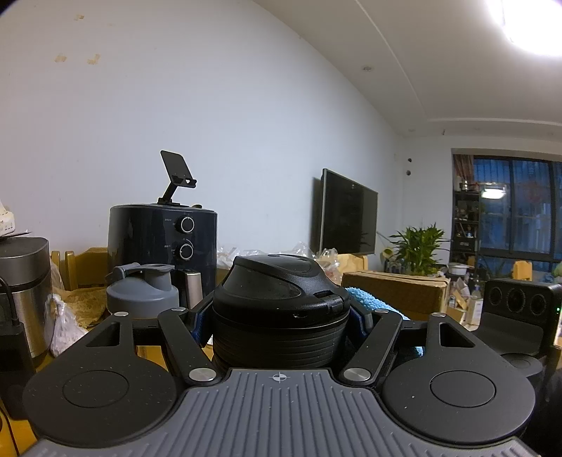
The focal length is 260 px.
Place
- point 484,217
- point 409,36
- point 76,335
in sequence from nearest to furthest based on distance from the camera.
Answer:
point 76,335
point 409,36
point 484,217

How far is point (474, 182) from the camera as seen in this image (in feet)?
8.840

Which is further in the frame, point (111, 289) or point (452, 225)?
point (452, 225)

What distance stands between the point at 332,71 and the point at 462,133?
2.073 meters

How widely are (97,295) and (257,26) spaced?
1.560m

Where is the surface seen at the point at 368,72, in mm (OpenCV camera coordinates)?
(753, -1400, 1815)

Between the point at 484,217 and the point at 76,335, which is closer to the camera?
the point at 76,335

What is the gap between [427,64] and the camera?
5.009 ft

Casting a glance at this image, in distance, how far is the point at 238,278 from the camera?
4.50 inches

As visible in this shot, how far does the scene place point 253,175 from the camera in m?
1.272

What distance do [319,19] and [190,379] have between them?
192.6 cm

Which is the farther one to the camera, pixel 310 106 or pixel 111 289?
pixel 310 106

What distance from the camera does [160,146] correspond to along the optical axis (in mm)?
893

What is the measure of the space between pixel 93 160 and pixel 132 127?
0.642 ft

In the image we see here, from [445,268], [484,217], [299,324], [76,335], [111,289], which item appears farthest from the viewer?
[484,217]

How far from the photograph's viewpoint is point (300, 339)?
3.73 inches

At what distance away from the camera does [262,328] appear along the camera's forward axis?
0.095m

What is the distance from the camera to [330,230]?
170.4 cm

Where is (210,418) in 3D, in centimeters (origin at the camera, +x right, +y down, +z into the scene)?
(-1.5, 4.0, 4.6)

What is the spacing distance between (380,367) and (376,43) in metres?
2.109

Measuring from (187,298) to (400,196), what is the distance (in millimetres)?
3228

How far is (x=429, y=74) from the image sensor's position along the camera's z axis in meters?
1.644

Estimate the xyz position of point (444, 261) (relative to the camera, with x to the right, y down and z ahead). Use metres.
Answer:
(2.049, 0.304, 2.779)
